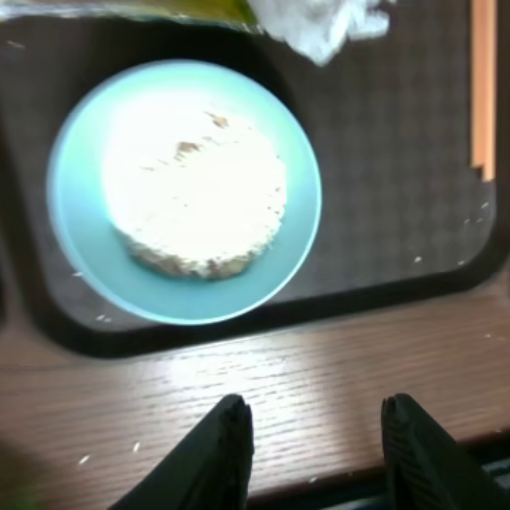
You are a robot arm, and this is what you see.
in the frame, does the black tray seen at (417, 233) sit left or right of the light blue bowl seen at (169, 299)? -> right
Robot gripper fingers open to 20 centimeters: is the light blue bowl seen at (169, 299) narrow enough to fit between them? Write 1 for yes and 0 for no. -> 1
